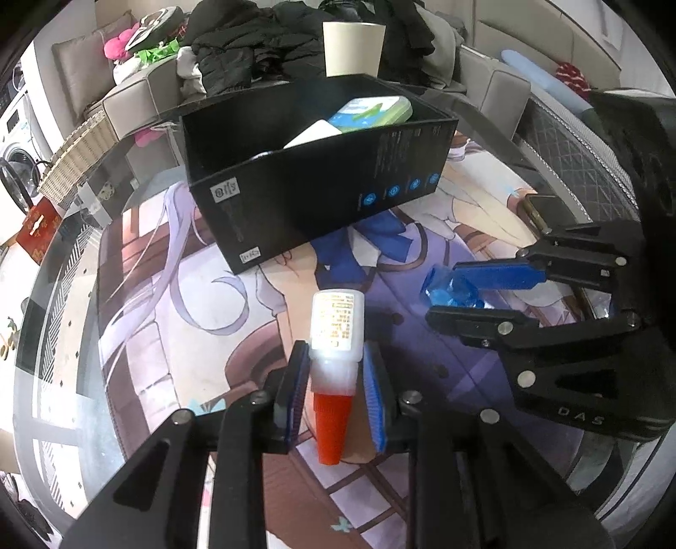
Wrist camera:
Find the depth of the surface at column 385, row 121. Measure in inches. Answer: 6.3 in
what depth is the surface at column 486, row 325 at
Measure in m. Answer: 0.104 m
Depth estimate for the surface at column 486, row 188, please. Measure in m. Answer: 0.214 m
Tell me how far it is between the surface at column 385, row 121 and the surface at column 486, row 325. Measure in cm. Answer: 15.2 cm
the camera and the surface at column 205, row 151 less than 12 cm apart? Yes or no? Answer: no
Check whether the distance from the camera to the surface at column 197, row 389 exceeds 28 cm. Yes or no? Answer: no
